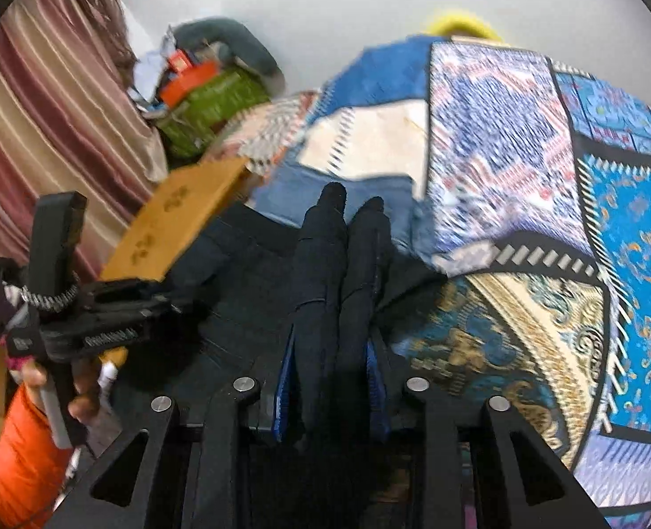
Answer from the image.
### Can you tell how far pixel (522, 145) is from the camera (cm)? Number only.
19.1

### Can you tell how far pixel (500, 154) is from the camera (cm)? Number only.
19.8

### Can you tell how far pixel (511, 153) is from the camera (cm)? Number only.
19.4

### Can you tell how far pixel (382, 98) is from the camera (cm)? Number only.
28.2

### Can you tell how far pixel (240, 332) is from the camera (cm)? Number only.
17.0

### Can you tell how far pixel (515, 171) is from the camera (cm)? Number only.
18.8

